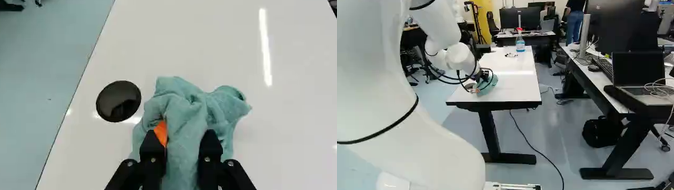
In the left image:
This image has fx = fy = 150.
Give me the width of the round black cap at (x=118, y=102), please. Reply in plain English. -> A gripper closing on the round black cap at (x=118, y=102) needs an opening of about 9.0 cm.
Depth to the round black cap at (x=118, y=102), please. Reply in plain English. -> The range from the camera to the round black cap at (x=118, y=102) is 28.9 cm.
